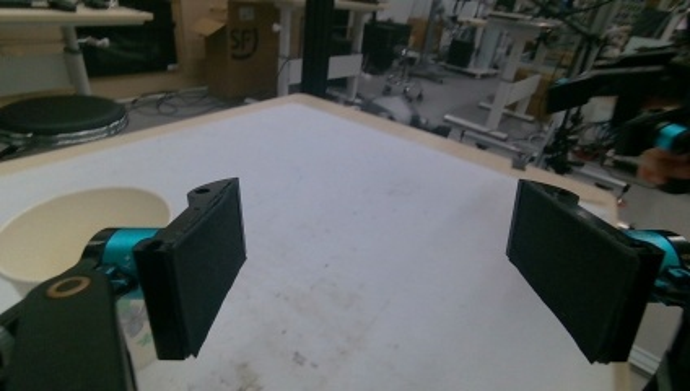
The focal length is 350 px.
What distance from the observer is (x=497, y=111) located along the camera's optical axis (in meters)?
2.544

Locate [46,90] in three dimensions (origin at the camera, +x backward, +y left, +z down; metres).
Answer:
(-1.555, 1.326, -0.465)

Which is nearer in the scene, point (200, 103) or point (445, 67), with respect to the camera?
point (200, 103)

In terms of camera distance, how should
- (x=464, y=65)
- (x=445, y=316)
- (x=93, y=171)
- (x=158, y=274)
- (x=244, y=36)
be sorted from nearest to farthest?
(x=158, y=274) → (x=445, y=316) → (x=93, y=171) → (x=244, y=36) → (x=464, y=65)

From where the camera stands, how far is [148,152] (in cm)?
40.6

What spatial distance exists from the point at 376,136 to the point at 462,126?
7.556 feet

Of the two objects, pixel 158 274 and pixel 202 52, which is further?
pixel 202 52

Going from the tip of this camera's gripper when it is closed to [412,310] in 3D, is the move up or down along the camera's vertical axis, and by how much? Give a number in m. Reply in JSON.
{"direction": "down", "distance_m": 0.074}

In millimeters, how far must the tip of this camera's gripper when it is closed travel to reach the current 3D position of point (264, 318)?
151

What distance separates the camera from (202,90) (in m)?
2.709

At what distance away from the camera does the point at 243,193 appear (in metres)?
0.356

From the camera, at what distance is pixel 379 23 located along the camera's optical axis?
4.056 meters

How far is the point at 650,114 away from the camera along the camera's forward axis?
259 millimetres

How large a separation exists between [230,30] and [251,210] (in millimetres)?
2347

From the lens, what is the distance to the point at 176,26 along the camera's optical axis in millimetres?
2482

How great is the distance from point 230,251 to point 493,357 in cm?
20.2

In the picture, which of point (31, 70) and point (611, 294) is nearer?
point (611, 294)

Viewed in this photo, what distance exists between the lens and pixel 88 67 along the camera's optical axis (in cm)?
217.5

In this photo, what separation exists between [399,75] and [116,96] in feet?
8.945

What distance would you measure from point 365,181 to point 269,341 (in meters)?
0.229

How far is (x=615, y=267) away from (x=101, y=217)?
22.6 cm

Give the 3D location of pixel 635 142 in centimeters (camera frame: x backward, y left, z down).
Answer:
(-25.9, -21.4, -3.9)

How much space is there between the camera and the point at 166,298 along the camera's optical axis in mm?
67

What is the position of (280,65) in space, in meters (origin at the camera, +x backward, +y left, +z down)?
(-2.235, 0.409, -0.818)

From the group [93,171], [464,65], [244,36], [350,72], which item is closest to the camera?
[93,171]

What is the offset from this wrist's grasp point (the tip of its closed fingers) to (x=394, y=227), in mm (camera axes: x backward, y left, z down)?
(-224, -37, 23)

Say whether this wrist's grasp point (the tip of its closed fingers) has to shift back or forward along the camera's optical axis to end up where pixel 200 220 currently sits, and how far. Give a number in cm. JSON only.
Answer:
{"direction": "back", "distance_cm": 3.6}
